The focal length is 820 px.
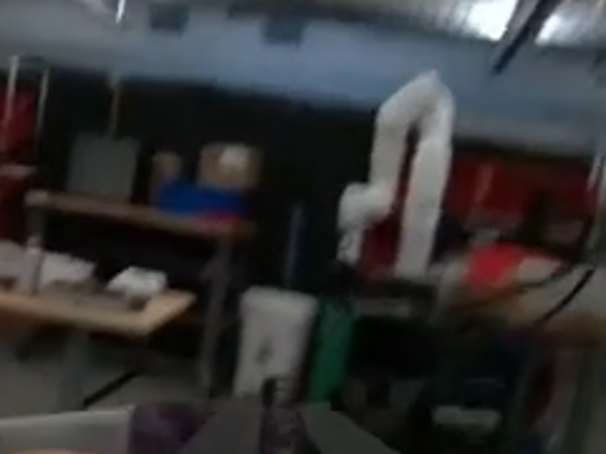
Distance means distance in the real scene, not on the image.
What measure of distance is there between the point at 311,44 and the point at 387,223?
296.0 centimetres

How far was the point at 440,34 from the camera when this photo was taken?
5399 mm

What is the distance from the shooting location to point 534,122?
17.646ft

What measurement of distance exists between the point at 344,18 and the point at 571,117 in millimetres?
1552

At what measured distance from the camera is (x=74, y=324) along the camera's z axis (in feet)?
7.815

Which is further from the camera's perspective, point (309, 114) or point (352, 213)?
point (309, 114)

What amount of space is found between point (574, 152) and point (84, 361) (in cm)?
372.8

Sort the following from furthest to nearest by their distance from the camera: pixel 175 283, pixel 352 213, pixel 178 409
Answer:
pixel 175 283 > pixel 352 213 > pixel 178 409

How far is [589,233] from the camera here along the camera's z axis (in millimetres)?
4925

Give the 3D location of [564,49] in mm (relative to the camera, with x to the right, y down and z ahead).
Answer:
(1599, -1088, 5400)

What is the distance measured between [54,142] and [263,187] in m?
1.458

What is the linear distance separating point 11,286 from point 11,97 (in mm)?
3242

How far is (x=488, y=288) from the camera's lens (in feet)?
8.600

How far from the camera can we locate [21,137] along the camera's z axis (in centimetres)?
547.0

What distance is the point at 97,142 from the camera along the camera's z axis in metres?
5.448

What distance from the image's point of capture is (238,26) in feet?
17.948

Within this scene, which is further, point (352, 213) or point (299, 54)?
point (299, 54)

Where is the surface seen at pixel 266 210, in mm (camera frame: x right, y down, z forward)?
(-256, -100, 5443)

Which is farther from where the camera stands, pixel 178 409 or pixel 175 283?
pixel 175 283

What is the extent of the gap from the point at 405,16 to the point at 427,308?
16.202 feet

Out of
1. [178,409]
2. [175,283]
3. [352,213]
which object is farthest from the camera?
[175,283]

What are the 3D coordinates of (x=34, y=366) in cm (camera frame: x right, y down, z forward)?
(-156.9, 81.3, 457.7)

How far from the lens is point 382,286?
688 mm
